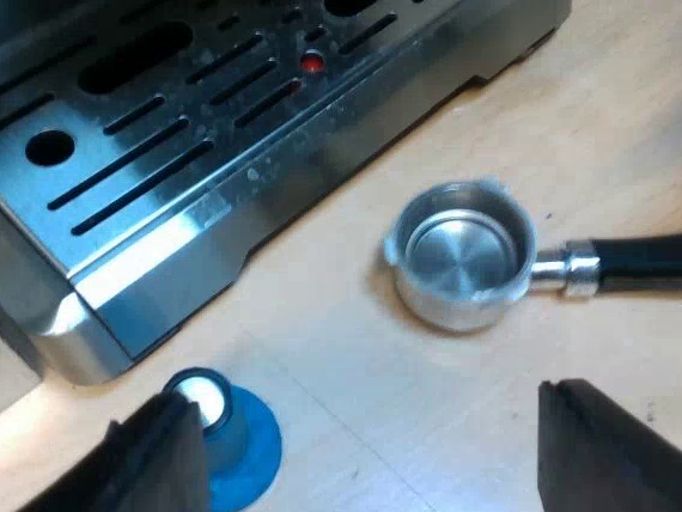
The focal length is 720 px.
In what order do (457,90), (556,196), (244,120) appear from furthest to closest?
(457,90) → (556,196) → (244,120)

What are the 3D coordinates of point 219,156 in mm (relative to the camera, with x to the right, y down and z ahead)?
(-49, -40, 297)

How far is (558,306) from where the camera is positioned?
0.331 m

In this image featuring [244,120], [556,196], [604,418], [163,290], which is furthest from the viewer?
[556,196]

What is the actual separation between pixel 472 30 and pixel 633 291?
144 mm

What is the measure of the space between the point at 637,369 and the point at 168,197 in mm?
213

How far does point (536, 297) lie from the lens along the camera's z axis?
0.334 metres

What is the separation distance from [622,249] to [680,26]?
18.2 cm

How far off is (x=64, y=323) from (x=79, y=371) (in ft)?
0.088

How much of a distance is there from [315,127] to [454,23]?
90mm

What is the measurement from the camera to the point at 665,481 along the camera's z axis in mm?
82

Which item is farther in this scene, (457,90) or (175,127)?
(457,90)

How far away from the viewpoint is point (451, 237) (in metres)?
0.323

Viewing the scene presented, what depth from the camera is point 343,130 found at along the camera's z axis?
316mm

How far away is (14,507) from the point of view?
0.280m

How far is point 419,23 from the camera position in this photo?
0.339 m

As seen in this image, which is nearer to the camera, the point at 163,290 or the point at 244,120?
the point at 163,290

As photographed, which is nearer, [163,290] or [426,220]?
[163,290]

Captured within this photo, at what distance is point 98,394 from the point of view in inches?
11.96

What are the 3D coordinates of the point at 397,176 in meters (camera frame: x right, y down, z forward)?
(0.029, -0.040, 0.364)

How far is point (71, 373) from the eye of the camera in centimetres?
28.3

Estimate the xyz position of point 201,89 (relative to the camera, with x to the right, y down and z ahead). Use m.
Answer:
(-0.059, -0.071, 0.315)

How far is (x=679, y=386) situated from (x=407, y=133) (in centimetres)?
17.7
